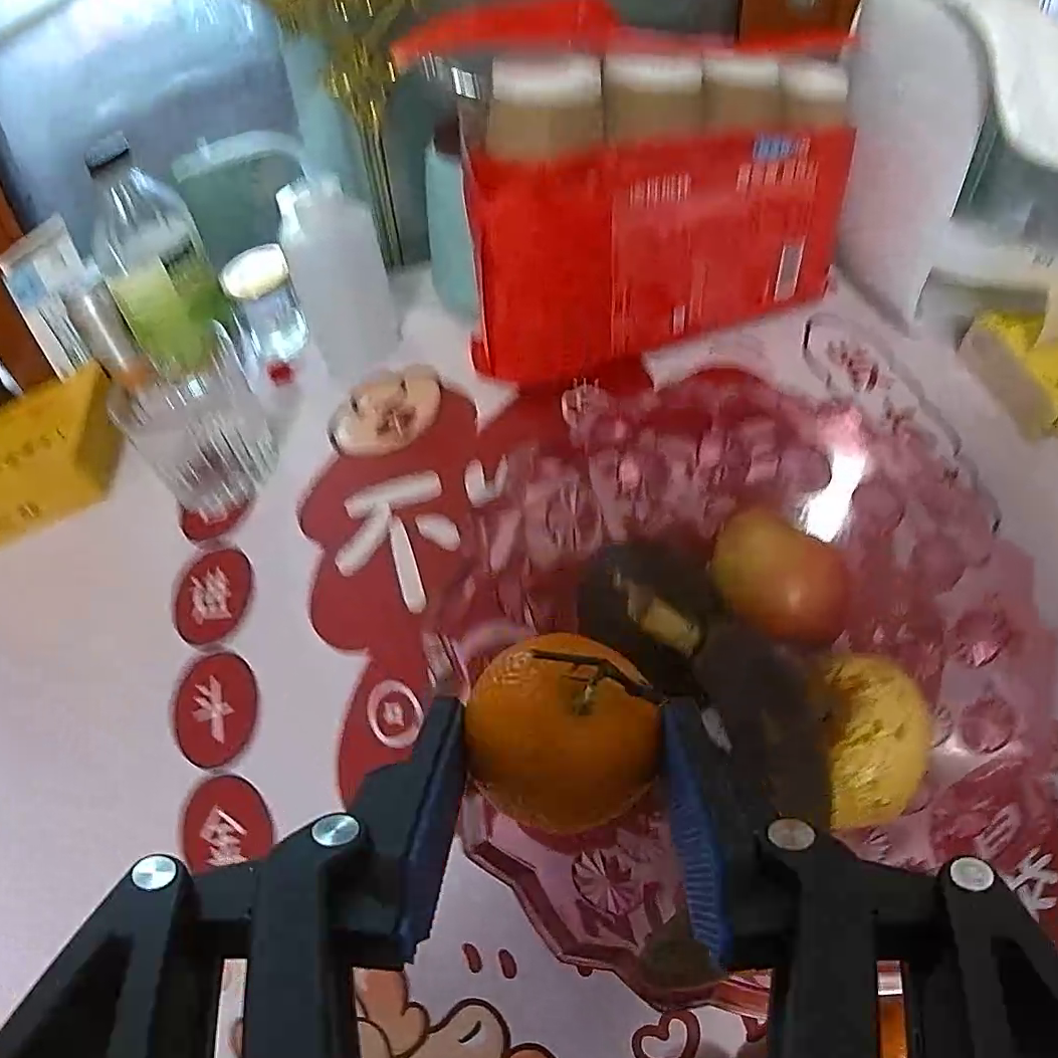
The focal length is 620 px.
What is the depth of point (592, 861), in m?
0.203
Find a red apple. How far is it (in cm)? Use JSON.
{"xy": [783, 580], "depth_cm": 24.4}
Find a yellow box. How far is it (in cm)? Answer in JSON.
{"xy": [40, 457], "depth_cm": 30.9}
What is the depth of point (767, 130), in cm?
28.5
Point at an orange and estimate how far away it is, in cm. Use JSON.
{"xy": [559, 743], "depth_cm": 10.4}
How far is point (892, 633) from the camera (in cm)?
27.6
